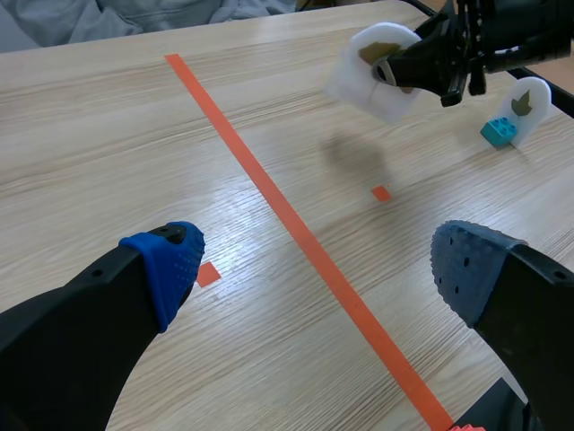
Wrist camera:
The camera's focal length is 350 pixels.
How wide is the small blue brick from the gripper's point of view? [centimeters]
3.9 centimetres

